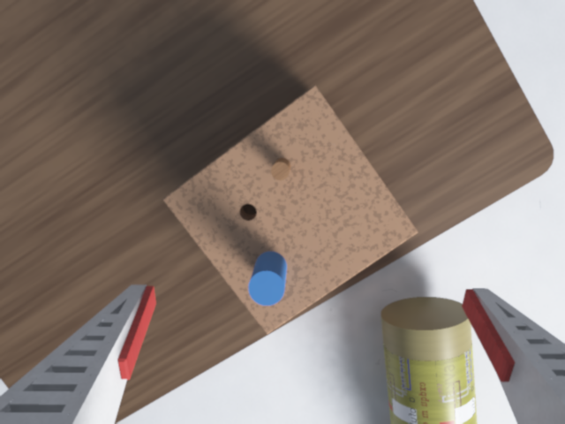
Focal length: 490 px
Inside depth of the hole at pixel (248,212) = 0.014 meters
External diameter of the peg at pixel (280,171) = 0.007 meters
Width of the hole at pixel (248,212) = 0.007 meters
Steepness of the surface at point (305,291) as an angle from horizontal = 0 degrees
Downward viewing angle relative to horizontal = 80 degrees
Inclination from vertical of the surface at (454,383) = 72 degrees
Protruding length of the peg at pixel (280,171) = 0.023 meters
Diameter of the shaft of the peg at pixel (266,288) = 0.014 meters
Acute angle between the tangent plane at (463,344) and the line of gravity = 52 degrees
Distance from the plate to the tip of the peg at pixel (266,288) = 0.029 meters
